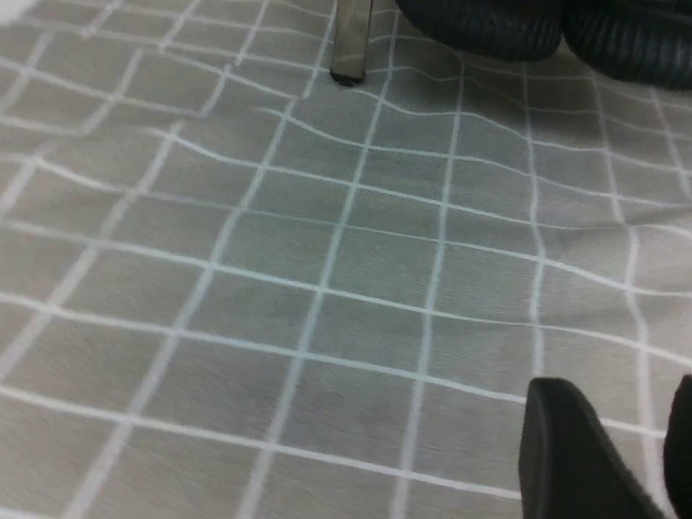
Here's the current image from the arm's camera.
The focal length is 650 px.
camera-to-point (70, 315) distance = 24.9 centimetres
depth to the shelf leg near (352, 43) = 38.8 centimetres
real distance the shelf leg near (352, 43) to point (146, 429) = 26.0 centimetres
point (107, 318) distance to camera = 24.9 centimetres
greater camera distance (point (146, 429), point (328, 111)) = Point (328, 111)
point (340, 490) distance to camera = 21.4 centimetres
